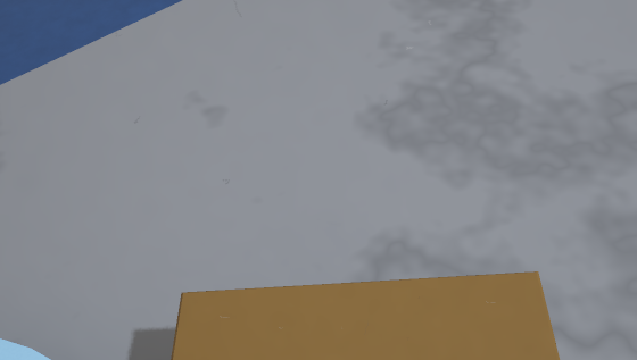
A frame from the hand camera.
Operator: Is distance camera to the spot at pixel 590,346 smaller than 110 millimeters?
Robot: no
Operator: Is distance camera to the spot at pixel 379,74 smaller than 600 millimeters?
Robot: yes
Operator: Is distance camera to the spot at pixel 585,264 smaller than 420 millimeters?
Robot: yes
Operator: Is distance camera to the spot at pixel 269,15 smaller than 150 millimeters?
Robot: no
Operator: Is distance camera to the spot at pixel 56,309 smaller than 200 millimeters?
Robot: no
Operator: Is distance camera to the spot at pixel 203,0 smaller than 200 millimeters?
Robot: no
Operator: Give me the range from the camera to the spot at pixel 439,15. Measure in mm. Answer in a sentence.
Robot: Measured from the camera, the spot at pixel 439,15 is 345 millimeters away.
